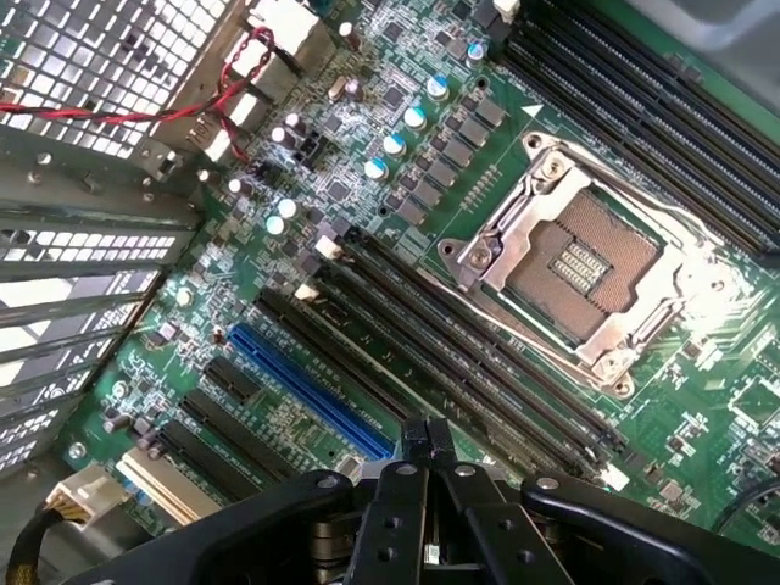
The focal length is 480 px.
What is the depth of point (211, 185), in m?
0.216
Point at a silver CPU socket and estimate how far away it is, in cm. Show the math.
Pixel: (585, 262)
Opposite edges: (501, 204), (669, 321)
Span in pixels = √((669 - 501)² + (321 - 204)²) = 205 px
True span ≈ 8.2 cm
Depth = focal length · true span / span in pixels = 480 · 8.2 / 205 = 19.2 cm
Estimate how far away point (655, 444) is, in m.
0.200
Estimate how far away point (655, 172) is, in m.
0.186
